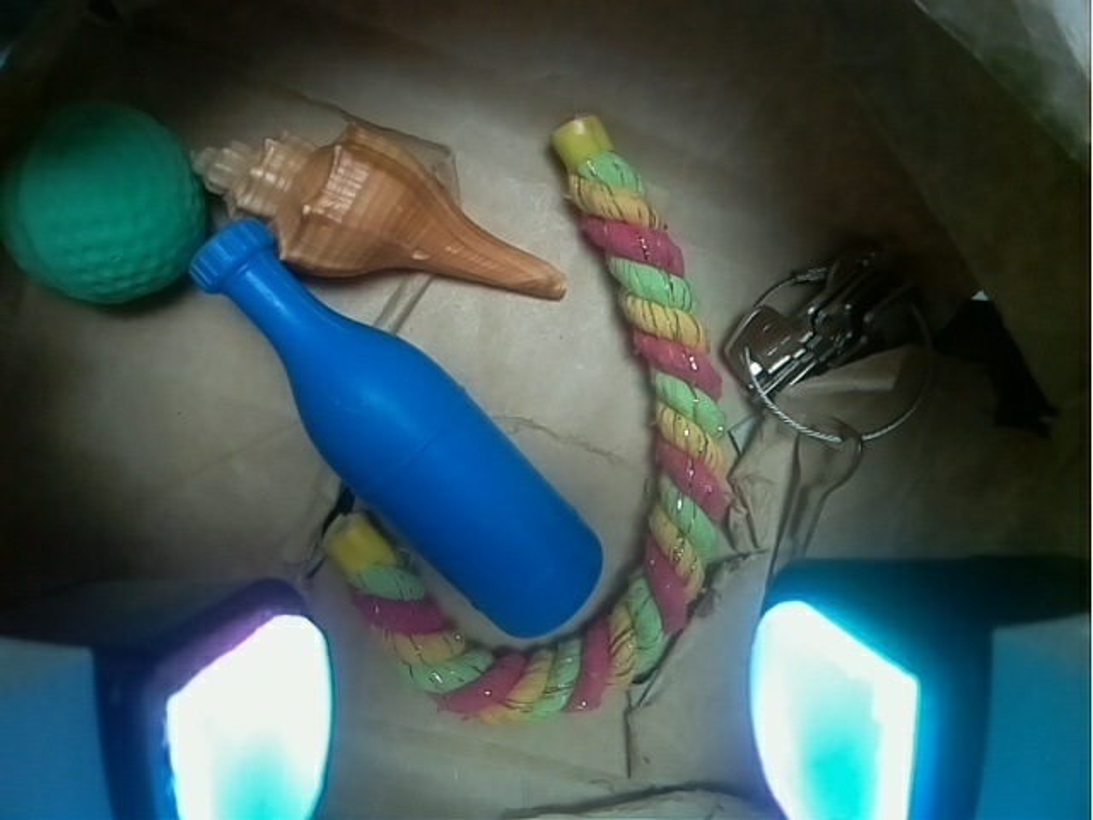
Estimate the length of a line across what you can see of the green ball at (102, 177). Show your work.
Real span ≈ 3.8 cm
Endpoints: (102, 103), (102, 303)
Apparent span = 303 - 103 = 200 px
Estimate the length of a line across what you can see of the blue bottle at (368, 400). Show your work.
Real span ≈ 11.1 cm
Endpoints: (208, 240), (576, 609)
Apparent span = √((576 - 208)² + (609 - 240)²) = 521 px
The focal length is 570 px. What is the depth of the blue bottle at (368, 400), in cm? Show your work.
Depth = focal length × real span / apparent span = 570 × 11.1 / 521 = 12.1 cm
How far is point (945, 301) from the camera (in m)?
0.148
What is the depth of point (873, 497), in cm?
15.8
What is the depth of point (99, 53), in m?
0.115
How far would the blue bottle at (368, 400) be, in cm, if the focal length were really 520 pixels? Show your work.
Depth = focal length × real span / apparent span = 520 × 11.1 / 521 = 11.1 cm
